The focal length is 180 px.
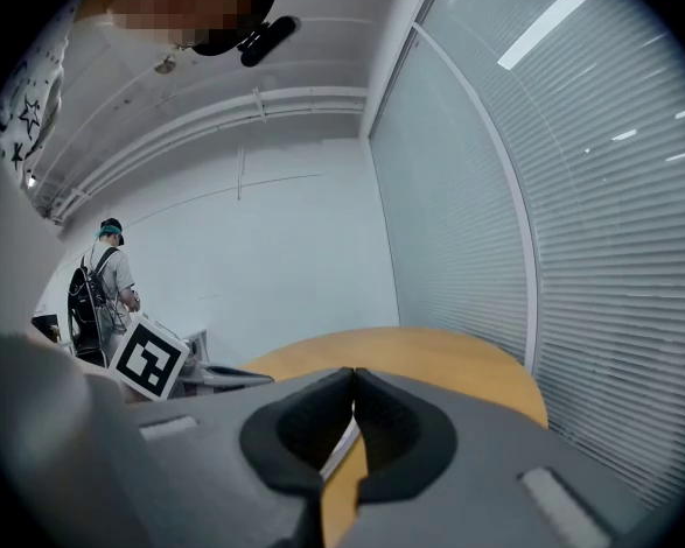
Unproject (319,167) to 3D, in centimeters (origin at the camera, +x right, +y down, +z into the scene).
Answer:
(-25.9, -115.0, 176.3)

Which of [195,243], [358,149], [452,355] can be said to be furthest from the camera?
[358,149]

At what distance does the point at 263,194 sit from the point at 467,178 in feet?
5.868

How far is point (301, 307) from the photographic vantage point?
1.647m

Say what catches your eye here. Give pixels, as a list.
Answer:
- backpack (100, 293)

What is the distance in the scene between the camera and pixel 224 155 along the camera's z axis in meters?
1.692

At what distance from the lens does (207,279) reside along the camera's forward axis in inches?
62.78

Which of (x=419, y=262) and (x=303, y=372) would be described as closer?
(x=303, y=372)

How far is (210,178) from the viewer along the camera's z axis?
5.435 ft

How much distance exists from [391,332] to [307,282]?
100.4cm

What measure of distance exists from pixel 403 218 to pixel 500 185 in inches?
29.43

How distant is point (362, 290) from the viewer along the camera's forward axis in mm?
1672

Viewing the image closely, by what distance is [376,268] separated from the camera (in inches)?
65.52

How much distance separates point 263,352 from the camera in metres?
1.600

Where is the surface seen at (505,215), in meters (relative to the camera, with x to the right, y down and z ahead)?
(0.536, -0.207, 0.443)

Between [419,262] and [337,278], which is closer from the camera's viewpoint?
[419,262]

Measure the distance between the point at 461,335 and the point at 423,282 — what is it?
437 mm

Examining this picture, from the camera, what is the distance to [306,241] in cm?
169.0
